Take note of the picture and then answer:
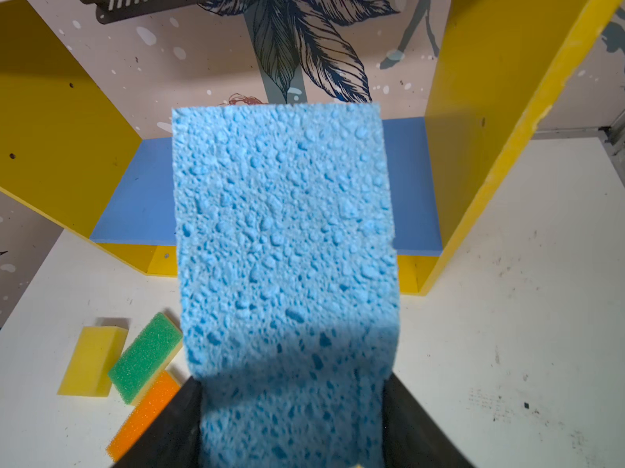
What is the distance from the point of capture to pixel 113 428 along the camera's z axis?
0.384 m

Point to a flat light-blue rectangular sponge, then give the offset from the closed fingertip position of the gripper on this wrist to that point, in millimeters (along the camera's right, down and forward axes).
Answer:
(284, 243), offset (-1, -46, -14)

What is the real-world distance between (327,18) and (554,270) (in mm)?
500

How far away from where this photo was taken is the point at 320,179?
83 millimetres

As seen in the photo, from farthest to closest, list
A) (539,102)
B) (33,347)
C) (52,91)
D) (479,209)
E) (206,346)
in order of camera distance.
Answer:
1. (33,347)
2. (52,91)
3. (479,209)
4. (539,102)
5. (206,346)

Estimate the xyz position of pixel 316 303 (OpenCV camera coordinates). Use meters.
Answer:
(0.001, 0.020, 0.081)

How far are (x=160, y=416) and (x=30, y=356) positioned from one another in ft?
2.122

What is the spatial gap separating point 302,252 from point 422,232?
256mm

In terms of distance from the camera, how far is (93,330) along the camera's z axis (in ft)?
1.417

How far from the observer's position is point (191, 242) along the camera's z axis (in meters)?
0.080

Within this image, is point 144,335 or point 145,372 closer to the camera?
point 145,372

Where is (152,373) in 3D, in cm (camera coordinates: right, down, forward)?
(-25.0, 20.3, 39.6)

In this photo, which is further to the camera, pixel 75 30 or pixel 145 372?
pixel 75 30

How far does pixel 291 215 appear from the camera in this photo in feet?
0.267

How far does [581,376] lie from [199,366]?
18.20 inches

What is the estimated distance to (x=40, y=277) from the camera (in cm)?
54.3

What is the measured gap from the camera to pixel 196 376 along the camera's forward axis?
7.8 centimetres

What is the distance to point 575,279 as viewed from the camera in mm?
396
